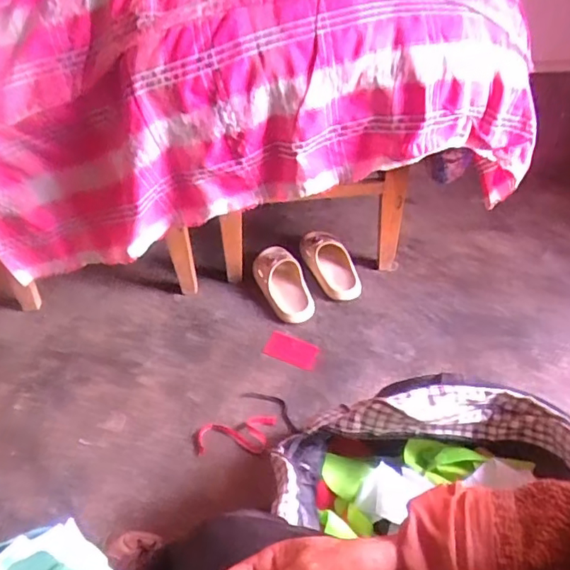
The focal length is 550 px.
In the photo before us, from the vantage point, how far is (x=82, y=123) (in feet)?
2.892

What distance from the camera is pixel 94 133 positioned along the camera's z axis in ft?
2.914

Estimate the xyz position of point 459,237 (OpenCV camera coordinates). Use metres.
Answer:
(0.408, -0.110, 1.281)

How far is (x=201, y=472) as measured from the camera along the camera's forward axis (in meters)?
0.923

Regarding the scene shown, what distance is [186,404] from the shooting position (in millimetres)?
1004

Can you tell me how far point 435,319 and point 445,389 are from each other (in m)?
0.382

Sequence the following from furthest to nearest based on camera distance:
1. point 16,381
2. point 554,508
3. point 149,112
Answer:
1. point 16,381
2. point 149,112
3. point 554,508

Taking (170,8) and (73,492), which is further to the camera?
(73,492)

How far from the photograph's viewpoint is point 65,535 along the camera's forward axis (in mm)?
386

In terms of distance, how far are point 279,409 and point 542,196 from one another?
0.899m

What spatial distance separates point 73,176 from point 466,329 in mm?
805

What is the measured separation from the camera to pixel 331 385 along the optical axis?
1.030 meters

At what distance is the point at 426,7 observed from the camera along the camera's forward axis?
0.811m

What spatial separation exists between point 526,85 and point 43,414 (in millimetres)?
1015

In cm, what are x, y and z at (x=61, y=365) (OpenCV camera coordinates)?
(-43.5, 15.7, 106.5)

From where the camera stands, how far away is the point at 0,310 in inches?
46.70

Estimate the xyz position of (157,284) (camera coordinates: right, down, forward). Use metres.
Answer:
(-0.285, -0.001, 1.222)

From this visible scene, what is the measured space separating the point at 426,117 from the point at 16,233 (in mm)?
762

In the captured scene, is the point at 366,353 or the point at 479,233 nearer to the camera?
the point at 366,353

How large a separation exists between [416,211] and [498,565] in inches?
42.72

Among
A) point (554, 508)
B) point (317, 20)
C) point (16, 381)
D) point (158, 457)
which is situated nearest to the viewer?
point (554, 508)

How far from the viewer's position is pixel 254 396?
3.335ft

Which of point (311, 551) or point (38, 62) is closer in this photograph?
point (311, 551)
